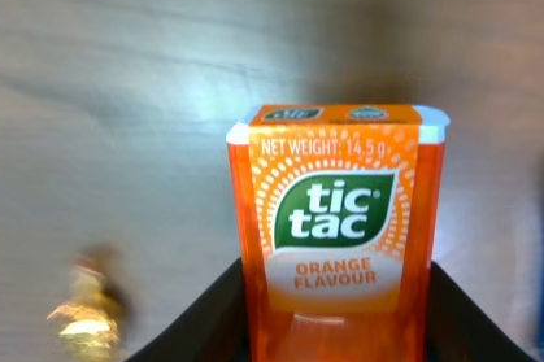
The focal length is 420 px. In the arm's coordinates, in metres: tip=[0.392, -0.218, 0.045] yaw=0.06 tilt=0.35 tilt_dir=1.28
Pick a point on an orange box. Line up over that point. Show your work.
Orange box: at (335, 164)
Where the gripper would land: (329, 287)
Offset right in the image ≈ -0.001 m
Offset up in the image ≈ 0.034 m
Image right, in the arm's axes = (cos(yaw), sin(yaw)) = (cos(0.06), sin(0.06)) = (0.998, 0.060)
Image up, in the arm's axes = (-sin(yaw), cos(yaw)) = (-0.060, 0.998)
Move = offset right × image right + offset up × image up = -0.001 × (0.998, 0.060) + 0.034 × (-0.060, 0.998) = (-0.003, 0.034) m
Goal = tip + move = (0.392, -0.218) + (-0.003, 0.034) = (0.389, -0.184) m
Length of the move = √((-0.003)² + 0.034²) = 0.034 m
Lined up before moving (within 0.02 m)? 0.034 ≥ 0.02, so no
